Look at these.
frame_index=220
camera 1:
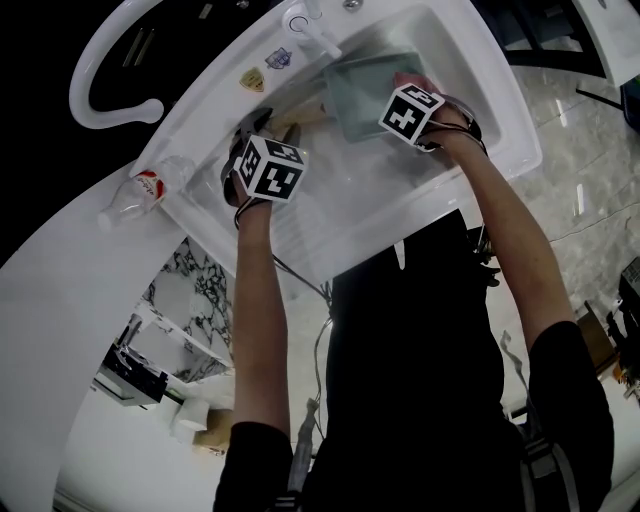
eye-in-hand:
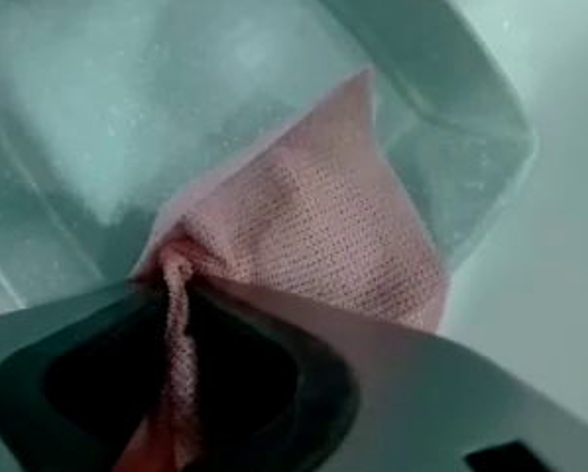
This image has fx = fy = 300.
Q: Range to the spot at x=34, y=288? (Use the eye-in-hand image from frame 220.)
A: Depth: 7.1 centimeters.
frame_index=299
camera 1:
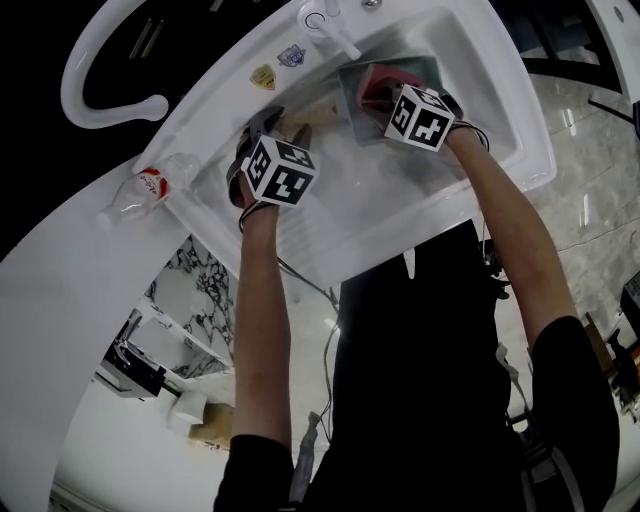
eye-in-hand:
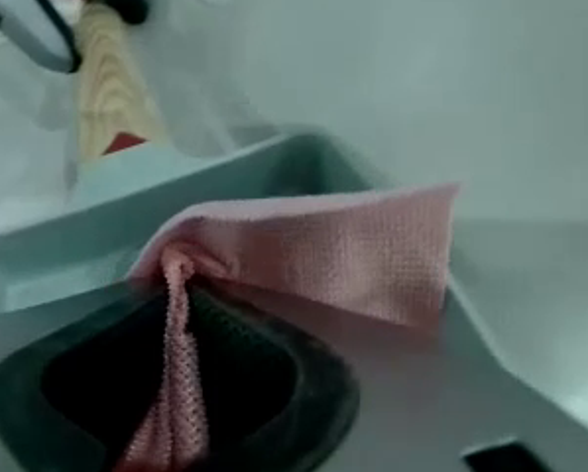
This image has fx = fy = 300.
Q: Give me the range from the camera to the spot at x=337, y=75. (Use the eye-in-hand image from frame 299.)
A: Close to 10.1 centimeters.
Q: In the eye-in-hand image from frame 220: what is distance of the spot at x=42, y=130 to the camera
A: Maybe 8.1 centimeters.
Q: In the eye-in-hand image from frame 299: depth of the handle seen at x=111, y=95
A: Approximately 9.9 centimeters.
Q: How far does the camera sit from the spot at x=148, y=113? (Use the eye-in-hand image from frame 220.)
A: Depth: 9.1 centimeters.
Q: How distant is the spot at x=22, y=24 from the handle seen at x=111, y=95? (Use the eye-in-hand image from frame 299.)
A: Approximately 5.8 centimeters.
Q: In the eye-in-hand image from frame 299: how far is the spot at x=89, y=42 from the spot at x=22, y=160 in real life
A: Best guess: 9.2 centimeters.
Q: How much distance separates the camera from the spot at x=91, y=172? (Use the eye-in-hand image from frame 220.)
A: Maybe 9.1 centimeters.
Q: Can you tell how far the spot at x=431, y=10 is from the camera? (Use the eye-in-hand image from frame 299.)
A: It's 7.1 centimeters away.
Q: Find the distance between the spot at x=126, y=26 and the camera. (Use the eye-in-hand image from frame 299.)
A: 13.2 centimeters, roughly.
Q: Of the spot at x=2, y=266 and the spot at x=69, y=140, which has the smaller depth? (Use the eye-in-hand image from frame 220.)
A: It's the spot at x=2, y=266.
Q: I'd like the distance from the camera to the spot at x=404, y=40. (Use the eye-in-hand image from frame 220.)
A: It's about 9.4 centimeters away.
